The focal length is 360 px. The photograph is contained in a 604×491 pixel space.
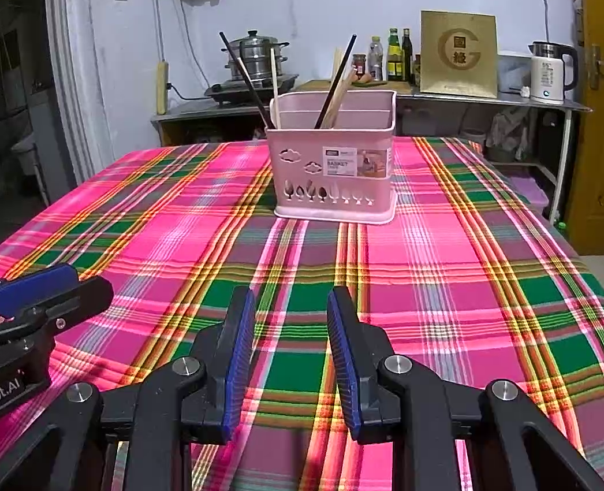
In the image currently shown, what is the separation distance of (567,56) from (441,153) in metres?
0.983

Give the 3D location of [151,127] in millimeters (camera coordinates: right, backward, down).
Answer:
(-656, -1391, -502)

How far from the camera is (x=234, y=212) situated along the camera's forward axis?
45.6 cm

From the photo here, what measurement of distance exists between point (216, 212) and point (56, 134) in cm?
166.8

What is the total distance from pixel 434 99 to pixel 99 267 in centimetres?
116.0

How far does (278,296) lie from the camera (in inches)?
11.98

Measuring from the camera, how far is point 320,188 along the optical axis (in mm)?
406

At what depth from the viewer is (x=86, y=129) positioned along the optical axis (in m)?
1.126

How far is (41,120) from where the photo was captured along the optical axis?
1498 millimetres

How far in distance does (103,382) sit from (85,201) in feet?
1.402

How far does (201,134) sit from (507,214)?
4.714ft

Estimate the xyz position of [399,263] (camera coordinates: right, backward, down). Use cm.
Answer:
(9.3, -32.9, 1.8)

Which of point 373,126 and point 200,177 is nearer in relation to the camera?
point 373,126

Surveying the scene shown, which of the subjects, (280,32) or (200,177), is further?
(280,32)

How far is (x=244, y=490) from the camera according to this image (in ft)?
0.521

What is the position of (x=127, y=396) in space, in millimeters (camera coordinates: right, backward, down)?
(-40, -70, 36)

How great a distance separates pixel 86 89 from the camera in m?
1.063

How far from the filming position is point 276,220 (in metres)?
0.423

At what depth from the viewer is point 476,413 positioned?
6.8 centimetres

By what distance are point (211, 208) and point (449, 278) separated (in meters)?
0.316

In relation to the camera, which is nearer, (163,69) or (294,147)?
(294,147)

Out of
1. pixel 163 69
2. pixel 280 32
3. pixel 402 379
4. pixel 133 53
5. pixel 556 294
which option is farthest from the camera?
pixel 280 32

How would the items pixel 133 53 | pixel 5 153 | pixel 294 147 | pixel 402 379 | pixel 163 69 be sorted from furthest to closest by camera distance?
1. pixel 5 153
2. pixel 163 69
3. pixel 133 53
4. pixel 294 147
5. pixel 402 379
